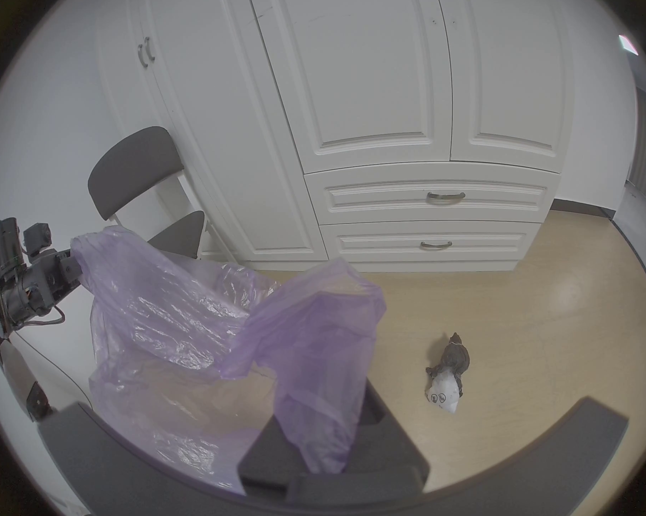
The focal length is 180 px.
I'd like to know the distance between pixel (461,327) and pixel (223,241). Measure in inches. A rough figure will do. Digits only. 41
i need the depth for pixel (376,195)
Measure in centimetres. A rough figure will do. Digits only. 50
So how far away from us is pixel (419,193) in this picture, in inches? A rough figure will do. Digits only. 18
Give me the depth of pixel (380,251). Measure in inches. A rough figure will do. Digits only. 26
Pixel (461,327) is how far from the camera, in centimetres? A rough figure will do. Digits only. 50
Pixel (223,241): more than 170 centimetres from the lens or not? nope
